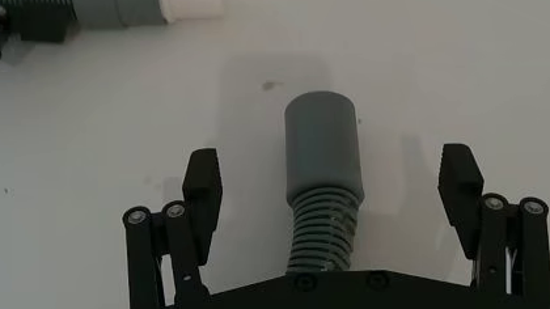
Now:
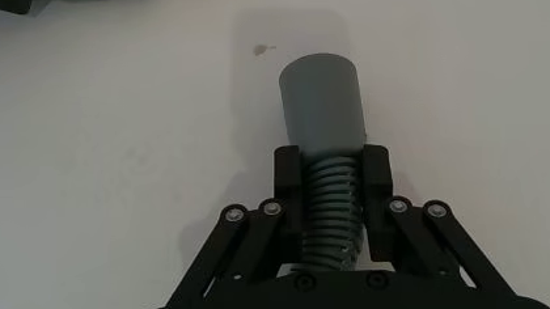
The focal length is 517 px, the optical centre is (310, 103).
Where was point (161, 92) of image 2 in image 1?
[173, 120]
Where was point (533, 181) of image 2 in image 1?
hidden
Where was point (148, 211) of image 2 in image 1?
hidden
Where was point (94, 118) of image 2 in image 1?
[108, 142]
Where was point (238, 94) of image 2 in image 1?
[246, 126]
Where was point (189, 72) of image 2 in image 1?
[199, 103]
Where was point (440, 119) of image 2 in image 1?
[435, 157]
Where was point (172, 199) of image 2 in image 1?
hidden
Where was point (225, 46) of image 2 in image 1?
[235, 79]
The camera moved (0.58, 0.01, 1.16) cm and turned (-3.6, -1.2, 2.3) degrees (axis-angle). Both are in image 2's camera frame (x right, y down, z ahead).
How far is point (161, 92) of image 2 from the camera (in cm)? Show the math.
In image 1: (173, 120)
Lens distortion: small
Without the rotation = (173, 120) rotated by (3.6, 1.2, -2.3) degrees = (185, 93)
Disparity in x = 185 − 161 = 24 px
Pixels from centre = 185 − 310 = -125 px
Depth = (focal length × move right − pixels from centre × move ahead) / disparity = (517 × 0.58 − (-125) × 1.16) / 24 = (299.86 − (-145)) / 24 = 444.86 / 24 = 18.5 cm
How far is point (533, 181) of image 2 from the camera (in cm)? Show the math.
In image 1: hidden, so can't triangulate
Estimated depth ≈ 17.3 cm
